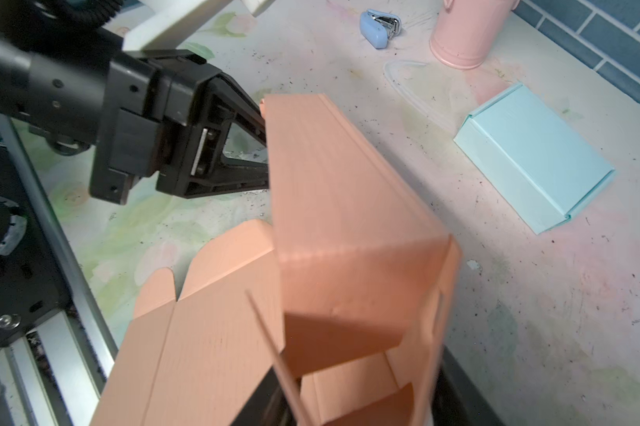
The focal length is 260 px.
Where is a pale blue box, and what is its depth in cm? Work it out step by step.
Pixel: (534, 158)
Edge pixels: (497, 189), (565, 123)
Span in the image = sqrt((565 - 497)^2 + (189 - 123)^2) = 95 px
True span: about 11.5 cm
Depth = focal length * true span / span in the image = 260 * 11.5 / 95 = 31.5 cm
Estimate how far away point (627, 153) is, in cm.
37.9
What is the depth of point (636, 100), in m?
0.447
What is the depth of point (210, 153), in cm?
15.3
